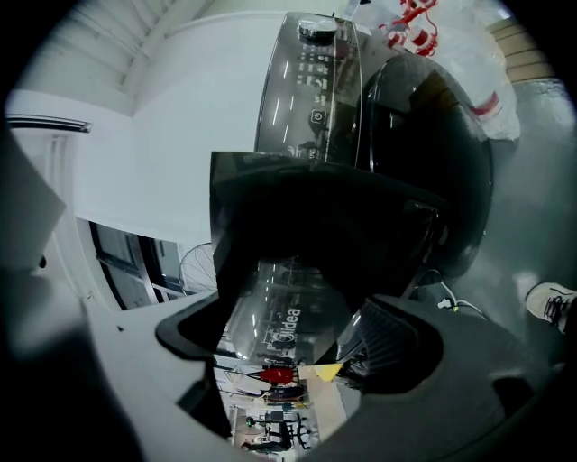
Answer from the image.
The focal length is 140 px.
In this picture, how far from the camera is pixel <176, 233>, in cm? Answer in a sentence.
From the lens, pixel <176, 233> is about 98.6 cm away.
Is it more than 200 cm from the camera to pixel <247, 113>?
Nope.
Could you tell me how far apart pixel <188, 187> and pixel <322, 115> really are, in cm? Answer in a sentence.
A string stretched from pixel <188, 187> to pixel <322, 115> would measure 112.3 cm.
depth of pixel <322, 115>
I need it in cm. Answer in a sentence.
The scene depth at pixel <322, 115> is 14.6 cm.
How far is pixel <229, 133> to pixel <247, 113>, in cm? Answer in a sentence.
The 3D distance between pixel <229, 133> and pixel <247, 113> comes to 19.3 cm.
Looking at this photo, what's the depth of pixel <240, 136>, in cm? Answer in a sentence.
From the lens, pixel <240, 136> is about 82.4 cm away.
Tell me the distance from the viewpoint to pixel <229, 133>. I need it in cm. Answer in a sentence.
Along the camera's viewing axis, pixel <229, 133> is 80.8 cm out.
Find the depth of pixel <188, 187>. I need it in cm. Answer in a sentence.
In camera coordinates, pixel <188, 187> has a depth of 89.0 cm.
